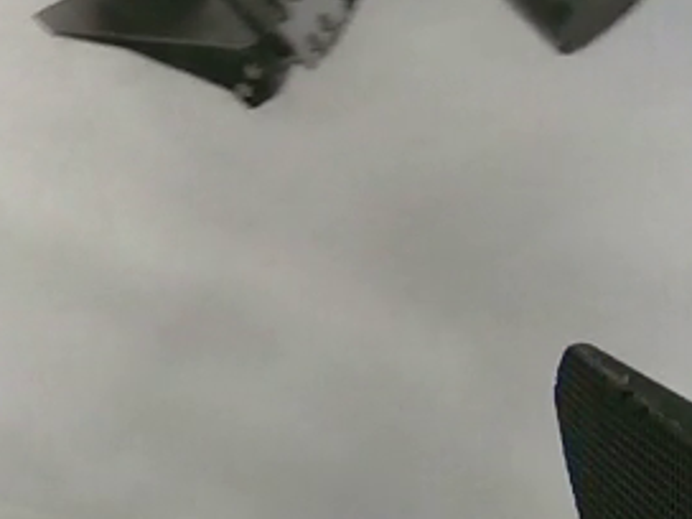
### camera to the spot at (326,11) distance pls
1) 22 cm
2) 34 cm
1) 22 cm

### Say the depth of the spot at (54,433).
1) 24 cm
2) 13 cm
1) 24 cm

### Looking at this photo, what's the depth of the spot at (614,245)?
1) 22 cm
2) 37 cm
1) 22 cm

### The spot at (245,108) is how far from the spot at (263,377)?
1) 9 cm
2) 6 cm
2) 6 cm

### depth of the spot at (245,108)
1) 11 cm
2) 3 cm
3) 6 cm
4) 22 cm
4) 22 cm

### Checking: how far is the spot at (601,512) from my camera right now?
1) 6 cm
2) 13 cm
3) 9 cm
2) 13 cm

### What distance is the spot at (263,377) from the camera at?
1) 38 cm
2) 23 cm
2) 23 cm

